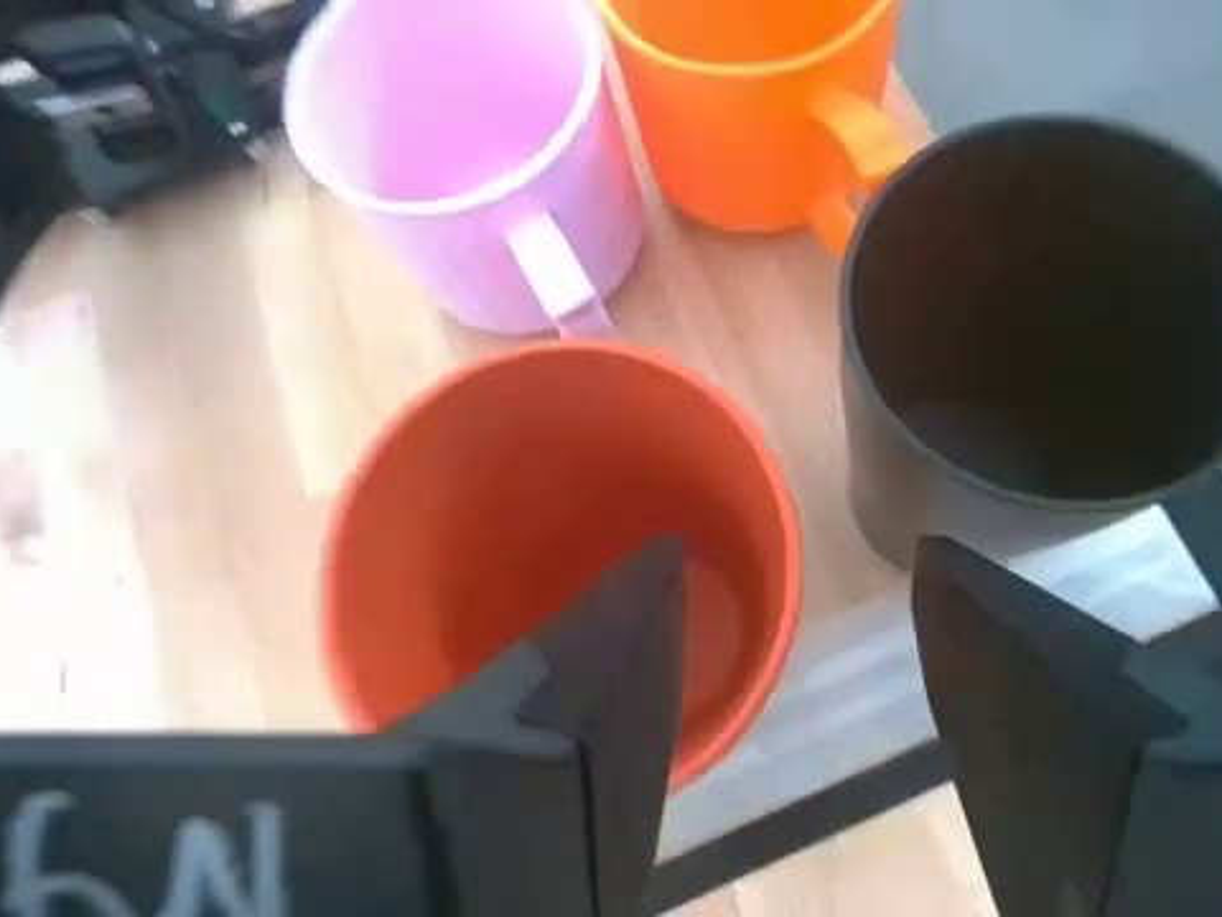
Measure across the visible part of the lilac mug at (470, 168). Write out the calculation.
True span ≈ 8.4 cm
Opposite edges: (306, 168), (630, 168)
Apparent span = 630 − 306 = 324 px
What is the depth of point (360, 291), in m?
0.469
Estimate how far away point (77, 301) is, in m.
0.483
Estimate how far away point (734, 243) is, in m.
0.291
